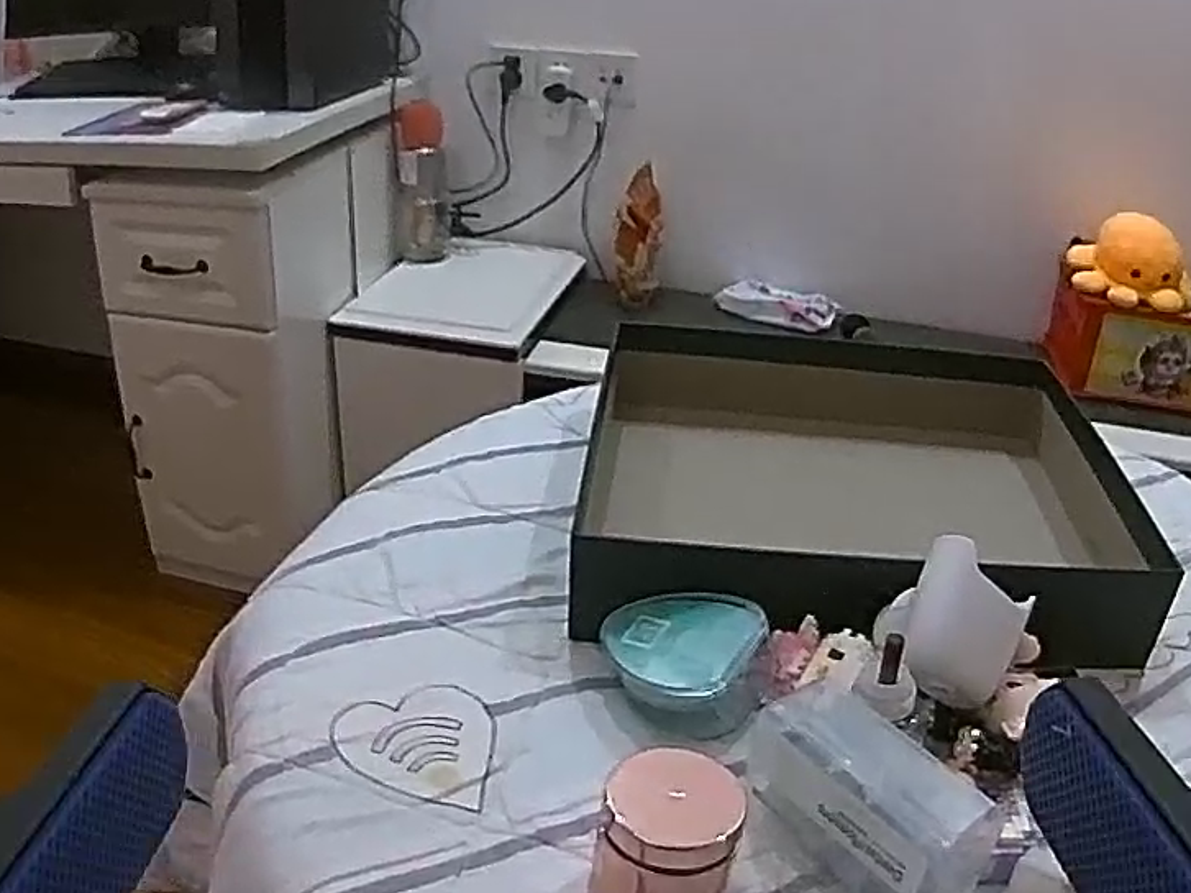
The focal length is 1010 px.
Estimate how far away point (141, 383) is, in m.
1.389
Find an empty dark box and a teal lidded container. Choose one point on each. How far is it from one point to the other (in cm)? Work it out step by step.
Empty dark box: pixel (867, 481), depth ≈ 56.9 cm
Teal lidded container: pixel (686, 662), depth ≈ 38.3 cm
Difference across the image ≈ 13.3 cm
Depth difference = 56.9 − 38.3 = 18.6 cm
Total distance = √(difference across the image² + depth difference²) = √(13.3² + 18.6²) = 22.9 cm
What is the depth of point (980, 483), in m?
0.572
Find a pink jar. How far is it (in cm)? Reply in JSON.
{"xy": [670, 842], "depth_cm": 27.8}
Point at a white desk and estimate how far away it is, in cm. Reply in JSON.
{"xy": [161, 156], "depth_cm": 122.1}
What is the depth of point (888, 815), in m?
0.284
